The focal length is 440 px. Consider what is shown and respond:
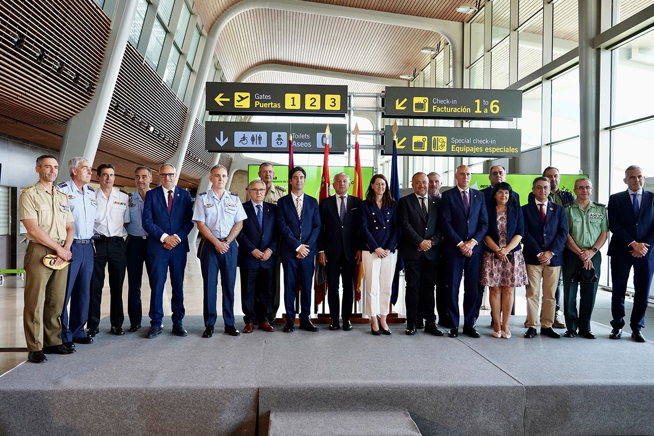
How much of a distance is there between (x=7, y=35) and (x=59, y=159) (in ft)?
7.93

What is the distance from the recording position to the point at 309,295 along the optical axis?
163 inches

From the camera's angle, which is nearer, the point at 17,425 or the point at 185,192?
the point at 17,425

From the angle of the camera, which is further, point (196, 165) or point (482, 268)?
point (196, 165)

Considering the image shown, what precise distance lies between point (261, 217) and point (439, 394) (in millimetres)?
2285

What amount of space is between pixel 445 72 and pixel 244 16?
23.2 ft

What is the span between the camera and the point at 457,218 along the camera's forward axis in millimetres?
4013

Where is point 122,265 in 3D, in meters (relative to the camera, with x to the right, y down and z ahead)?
(-1.86, 0.43, 3.92)

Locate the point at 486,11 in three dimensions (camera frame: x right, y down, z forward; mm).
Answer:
(4520, -5851, 12478)

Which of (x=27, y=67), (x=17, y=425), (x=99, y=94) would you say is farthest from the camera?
(x=99, y=94)

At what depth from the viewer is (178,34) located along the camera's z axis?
1241 centimetres

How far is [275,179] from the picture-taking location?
717 cm

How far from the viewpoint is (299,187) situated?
4.17 m

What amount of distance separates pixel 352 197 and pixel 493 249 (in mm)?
1381

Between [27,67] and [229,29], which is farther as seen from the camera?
[229,29]

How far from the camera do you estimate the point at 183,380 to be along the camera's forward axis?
268cm

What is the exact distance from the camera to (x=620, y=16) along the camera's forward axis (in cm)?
787

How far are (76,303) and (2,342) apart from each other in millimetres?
1431

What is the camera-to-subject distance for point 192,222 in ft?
13.5

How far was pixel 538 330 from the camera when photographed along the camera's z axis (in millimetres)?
4356

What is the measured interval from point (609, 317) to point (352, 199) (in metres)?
4.07

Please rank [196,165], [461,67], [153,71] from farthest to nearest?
[196,165] > [461,67] > [153,71]

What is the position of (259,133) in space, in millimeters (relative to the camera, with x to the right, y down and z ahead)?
(-881, -1099, 5658)
